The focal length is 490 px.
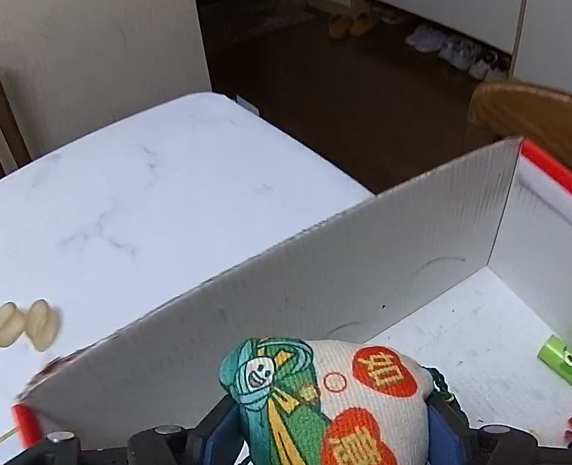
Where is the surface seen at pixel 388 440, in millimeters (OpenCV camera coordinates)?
(26, 53, 116)

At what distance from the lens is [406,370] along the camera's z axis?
136mm

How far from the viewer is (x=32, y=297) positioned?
0.345m

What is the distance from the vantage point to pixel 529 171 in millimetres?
248

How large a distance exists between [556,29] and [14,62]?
171.8 cm

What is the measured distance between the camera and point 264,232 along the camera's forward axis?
1.202 ft

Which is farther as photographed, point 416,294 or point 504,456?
point 416,294

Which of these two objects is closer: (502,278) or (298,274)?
(298,274)

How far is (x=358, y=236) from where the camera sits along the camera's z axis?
227 millimetres

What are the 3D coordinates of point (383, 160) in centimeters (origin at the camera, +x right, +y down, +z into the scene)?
(32.4, -24.5, 162.3)

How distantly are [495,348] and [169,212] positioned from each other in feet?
0.871

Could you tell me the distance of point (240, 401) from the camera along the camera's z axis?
0.134m

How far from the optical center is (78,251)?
1.224 feet

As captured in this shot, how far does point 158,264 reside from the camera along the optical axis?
1.162 feet

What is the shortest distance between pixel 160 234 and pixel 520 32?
5.894 ft

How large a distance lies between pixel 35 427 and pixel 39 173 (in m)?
0.361

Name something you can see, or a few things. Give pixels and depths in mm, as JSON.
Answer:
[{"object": "white marble-patterned table", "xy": [76, 219], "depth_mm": 400}]
